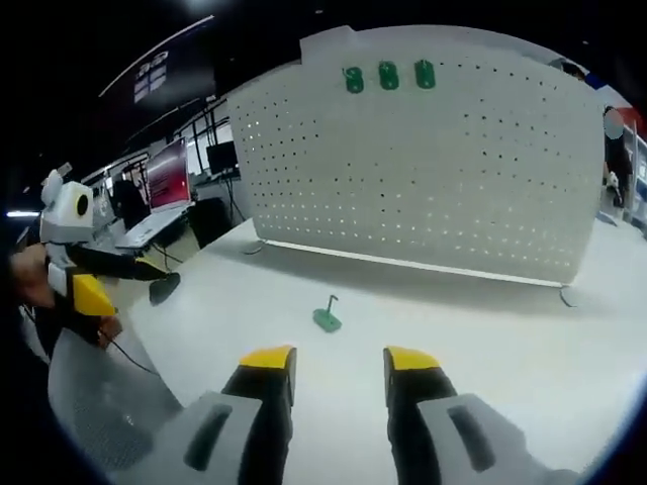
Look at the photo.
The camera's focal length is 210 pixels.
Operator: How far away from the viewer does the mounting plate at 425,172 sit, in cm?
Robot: Around 27.6 centimeters.
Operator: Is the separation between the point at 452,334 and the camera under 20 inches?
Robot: Yes.
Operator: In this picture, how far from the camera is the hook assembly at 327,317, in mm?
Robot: Around 283 millimeters.
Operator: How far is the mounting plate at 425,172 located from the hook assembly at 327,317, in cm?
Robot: Around 24.8 centimeters.
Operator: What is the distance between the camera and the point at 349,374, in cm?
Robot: Around 21.0 centimeters.
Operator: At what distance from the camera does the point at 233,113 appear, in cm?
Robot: Around 35.7 centimeters.
